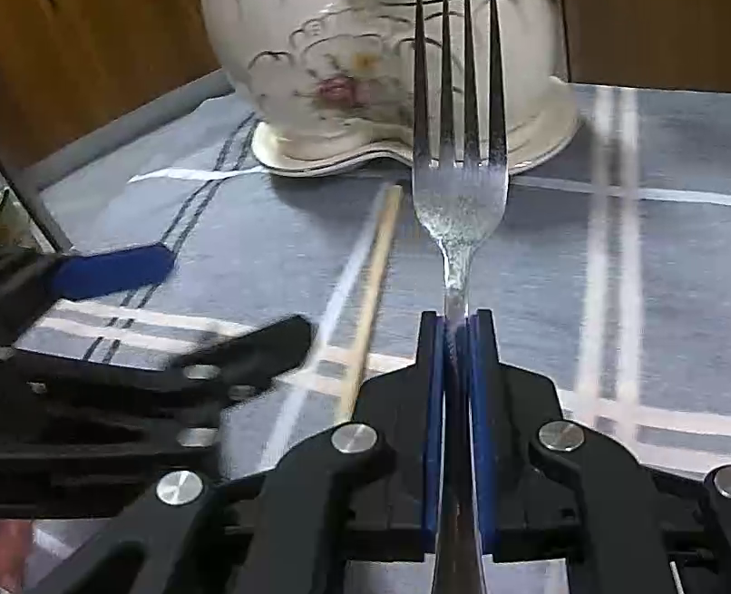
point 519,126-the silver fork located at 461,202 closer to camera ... silver fork located at 461,202
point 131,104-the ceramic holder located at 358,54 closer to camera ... ceramic holder located at 358,54
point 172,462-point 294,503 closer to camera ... point 294,503
